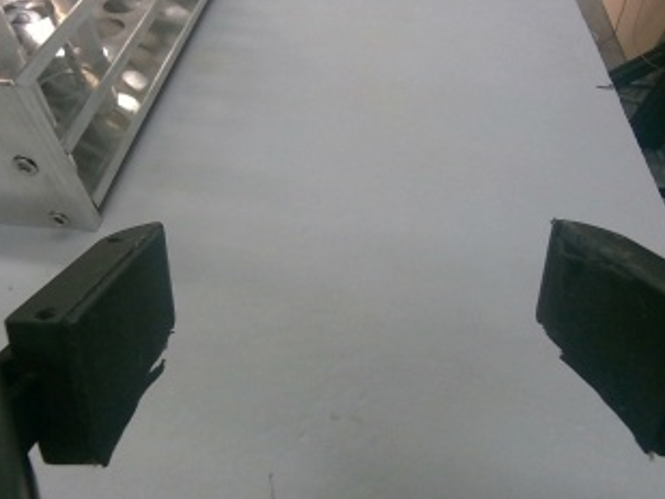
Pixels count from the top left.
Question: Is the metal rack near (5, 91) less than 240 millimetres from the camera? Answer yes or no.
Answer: Yes

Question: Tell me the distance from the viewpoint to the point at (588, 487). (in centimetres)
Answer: 15 centimetres.

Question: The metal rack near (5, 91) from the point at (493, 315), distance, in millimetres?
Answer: About 186 millimetres, straight-line.

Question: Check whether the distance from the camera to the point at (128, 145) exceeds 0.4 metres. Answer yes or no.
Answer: No

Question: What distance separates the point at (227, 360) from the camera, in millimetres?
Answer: Around 166 millimetres.

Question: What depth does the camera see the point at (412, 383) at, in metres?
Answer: Roughly 0.16 metres from the viewpoint.

